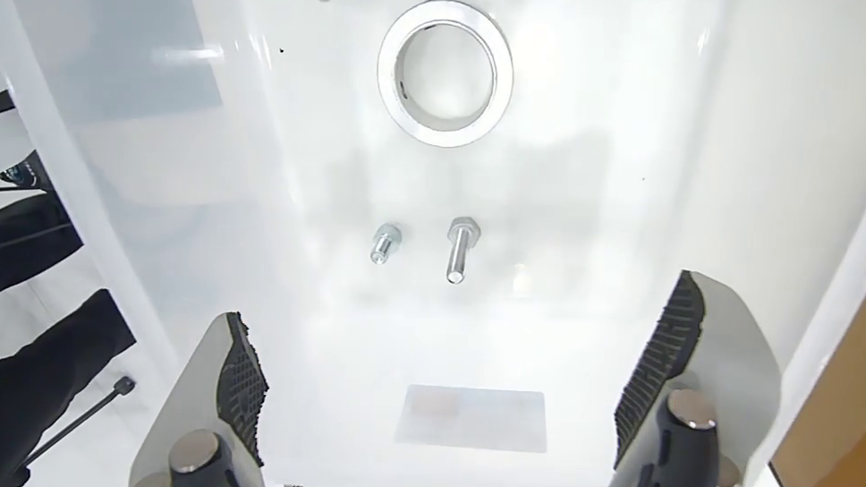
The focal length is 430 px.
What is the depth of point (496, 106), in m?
0.17
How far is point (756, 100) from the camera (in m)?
0.16
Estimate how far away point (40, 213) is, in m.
0.83
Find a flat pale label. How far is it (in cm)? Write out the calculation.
Location: (472, 421)
Opposite edges: (401, 415), (545, 423)
Size in the image = √((545 - 401)² + (423 - 415)²) = 144 px
True size ≈ 6.0 cm
Depth = focal length × true size / size in the image = 430 × 6.0 / 144 = 17.9 cm
